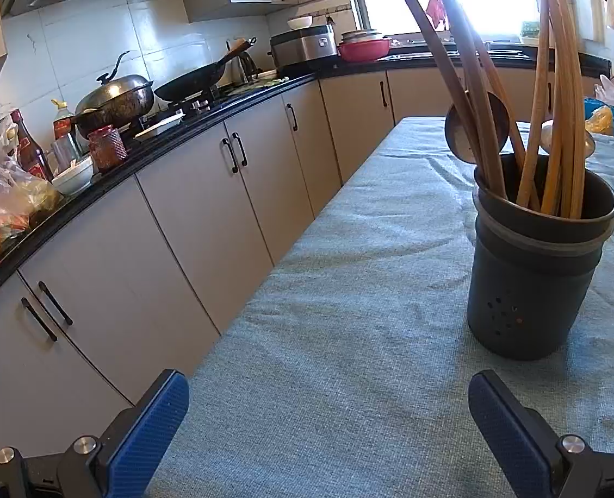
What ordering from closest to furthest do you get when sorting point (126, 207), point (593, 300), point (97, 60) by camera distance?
point (593, 300) < point (126, 207) < point (97, 60)

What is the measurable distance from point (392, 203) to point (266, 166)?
1000 millimetres

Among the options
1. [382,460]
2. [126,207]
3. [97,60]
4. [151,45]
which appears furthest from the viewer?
[151,45]

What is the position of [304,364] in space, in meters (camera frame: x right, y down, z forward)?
(-0.002, 0.074, 0.206)

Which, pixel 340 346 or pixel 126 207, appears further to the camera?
pixel 126 207

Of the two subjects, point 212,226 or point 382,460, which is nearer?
point 382,460

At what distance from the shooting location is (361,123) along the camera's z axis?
1621 mm

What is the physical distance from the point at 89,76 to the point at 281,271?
134.6 cm

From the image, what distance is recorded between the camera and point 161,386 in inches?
3.77

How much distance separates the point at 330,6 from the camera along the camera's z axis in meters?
1.73

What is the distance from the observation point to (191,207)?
38.00 inches

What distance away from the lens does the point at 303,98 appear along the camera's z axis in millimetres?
1458

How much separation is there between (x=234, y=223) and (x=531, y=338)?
1.07m

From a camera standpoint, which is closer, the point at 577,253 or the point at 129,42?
the point at 577,253

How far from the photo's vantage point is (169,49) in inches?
53.05

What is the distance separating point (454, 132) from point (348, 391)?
0.504ft

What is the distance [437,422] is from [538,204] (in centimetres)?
13.6

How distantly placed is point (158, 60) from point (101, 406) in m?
1.46

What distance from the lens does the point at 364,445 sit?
150 millimetres

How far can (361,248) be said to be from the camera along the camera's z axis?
0.956ft

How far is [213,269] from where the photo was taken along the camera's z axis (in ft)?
3.53

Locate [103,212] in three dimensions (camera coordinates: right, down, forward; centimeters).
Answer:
(-49.6, -9.8, 70.1)

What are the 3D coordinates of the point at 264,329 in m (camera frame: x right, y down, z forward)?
(-0.032, 0.059, 0.239)
